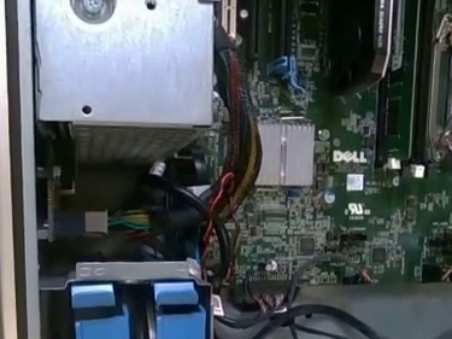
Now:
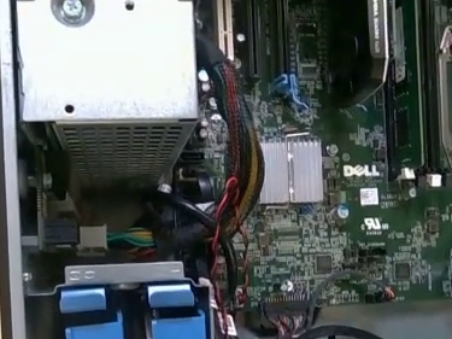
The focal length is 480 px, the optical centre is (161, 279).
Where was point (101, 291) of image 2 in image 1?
[110, 287]
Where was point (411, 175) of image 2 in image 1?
[397, 165]
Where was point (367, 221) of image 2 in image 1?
[350, 206]
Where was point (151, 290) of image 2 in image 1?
[157, 288]
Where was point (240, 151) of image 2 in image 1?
[240, 141]
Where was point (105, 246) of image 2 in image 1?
[105, 231]
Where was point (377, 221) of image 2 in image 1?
[360, 206]
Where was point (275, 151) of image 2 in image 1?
[270, 133]
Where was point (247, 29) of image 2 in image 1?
[251, 5]
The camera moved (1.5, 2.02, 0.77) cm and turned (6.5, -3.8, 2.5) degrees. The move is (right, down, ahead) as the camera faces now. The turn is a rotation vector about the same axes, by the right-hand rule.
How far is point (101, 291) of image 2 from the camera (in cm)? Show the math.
Same point in image 1: (110, 287)
Lens distortion: small
With the camera's turn undone = (110, 287) rotated by (-6.5, 3.8, -2.5) degrees = (143, 343)
Parallax in y = 343 - 291 = 52 px
Pixels from centre = 343 - 279 = 64 px
Depth = (focal length * move down - pixels from centre * move ahead) / parallax = (480 * 2.02 - 64 * 0.77) / 52 = (969.6 - 49.28) / 52 = 920.32 / 52 = 17.7 cm
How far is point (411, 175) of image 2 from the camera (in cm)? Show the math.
Same point in image 1: (397, 165)
Lens distortion: small
With the camera's turn undone = (397, 165) rotated by (-6.5, 3.8, -2.5) degrees = (428, 207)
Parallax in y = 207 - 175 = 32 px
Pixels from centre = 207 - 279 = -72 px
Depth = (focal length * move down - pixels from centre * move ahead) / parallax = (480 * 2.02 - (-72) * 0.77) / 32 = (969.6 - (-55.44)) / 32 = 1025.04 / 32 = 32.0 cm
